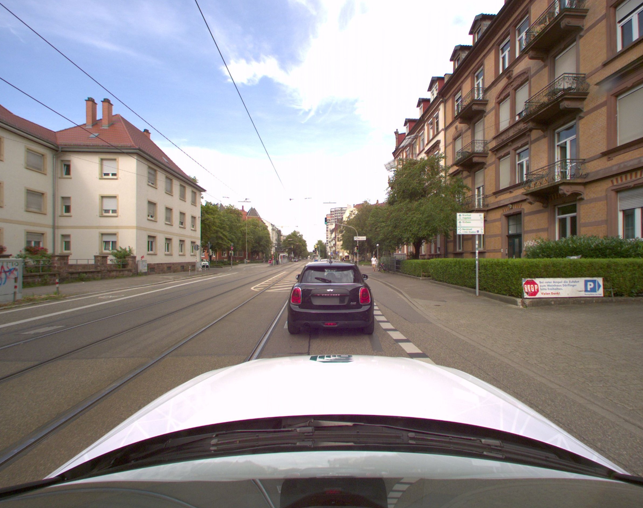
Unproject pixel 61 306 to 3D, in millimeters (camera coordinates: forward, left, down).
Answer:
(8646, 8425, 1665)

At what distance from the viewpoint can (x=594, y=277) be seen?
748 cm

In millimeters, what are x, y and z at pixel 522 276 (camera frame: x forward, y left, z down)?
(7384, -5850, 639)

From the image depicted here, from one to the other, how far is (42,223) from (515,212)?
3273cm

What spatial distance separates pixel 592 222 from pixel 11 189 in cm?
3329

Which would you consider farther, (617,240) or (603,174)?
(603,174)

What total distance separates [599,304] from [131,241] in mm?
27403

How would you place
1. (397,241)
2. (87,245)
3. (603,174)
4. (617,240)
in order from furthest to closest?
(87,245) > (397,241) > (603,174) > (617,240)

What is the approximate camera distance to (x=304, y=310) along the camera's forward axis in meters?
4.79

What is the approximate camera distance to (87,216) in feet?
70.3

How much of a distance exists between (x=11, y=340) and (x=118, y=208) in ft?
66.3

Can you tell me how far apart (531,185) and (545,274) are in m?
8.85

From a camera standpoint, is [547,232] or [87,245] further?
[87,245]

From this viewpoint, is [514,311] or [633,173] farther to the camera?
[633,173]

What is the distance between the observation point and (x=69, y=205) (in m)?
21.4

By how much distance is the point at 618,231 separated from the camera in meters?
9.86

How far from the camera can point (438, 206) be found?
1665cm

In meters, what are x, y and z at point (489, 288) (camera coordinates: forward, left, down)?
(8.81, -5.81, 1.18)

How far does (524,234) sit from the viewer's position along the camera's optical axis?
14141 millimetres

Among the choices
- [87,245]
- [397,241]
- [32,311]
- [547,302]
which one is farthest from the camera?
[87,245]

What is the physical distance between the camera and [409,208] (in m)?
17.6

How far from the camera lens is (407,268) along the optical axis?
18.3 metres

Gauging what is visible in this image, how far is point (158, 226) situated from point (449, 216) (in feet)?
82.2
